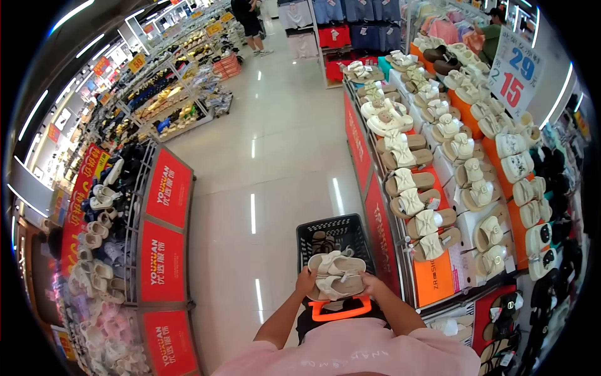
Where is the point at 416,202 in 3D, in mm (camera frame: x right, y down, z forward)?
(427, 49, 627)

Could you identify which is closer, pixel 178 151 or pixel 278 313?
pixel 278 313

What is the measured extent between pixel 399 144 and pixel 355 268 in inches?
21.40

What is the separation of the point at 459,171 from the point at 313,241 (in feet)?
3.186

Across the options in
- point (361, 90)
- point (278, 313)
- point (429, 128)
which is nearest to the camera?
point (278, 313)

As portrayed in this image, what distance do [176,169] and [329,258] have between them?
183.4cm

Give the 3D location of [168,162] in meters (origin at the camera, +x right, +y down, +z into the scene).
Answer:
(-1.372, -0.269, 1.625)

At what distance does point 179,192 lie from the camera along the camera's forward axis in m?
1.730

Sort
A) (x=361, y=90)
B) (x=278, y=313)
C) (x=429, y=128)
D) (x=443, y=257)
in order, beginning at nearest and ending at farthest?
(x=278, y=313)
(x=443, y=257)
(x=429, y=128)
(x=361, y=90)

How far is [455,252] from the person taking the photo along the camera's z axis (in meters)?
0.587

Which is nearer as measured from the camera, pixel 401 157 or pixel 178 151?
pixel 401 157

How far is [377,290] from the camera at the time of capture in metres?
0.553

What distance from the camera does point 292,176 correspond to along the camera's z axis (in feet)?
7.207

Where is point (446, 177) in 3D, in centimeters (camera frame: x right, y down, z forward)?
(61.7, -5.0, 65.0)

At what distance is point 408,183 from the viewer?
2.186ft

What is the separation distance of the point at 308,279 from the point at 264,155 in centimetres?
172.6

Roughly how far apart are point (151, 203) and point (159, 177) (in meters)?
0.275

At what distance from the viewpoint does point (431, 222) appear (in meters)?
0.587

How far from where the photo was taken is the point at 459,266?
1.829 feet

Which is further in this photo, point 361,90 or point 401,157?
point 361,90

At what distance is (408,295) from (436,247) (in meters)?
0.233

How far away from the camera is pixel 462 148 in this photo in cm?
55.7

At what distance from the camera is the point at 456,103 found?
2.279ft
